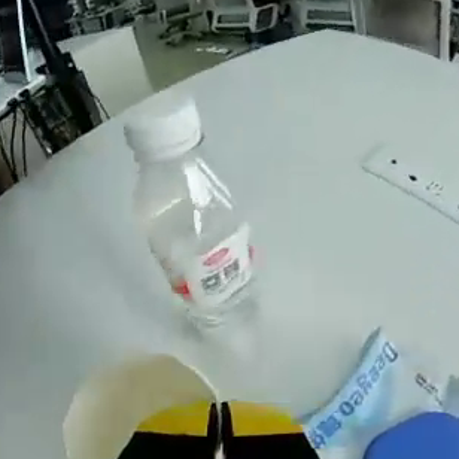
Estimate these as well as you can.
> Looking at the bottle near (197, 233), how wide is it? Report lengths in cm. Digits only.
4.5
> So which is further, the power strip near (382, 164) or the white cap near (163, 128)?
power strip
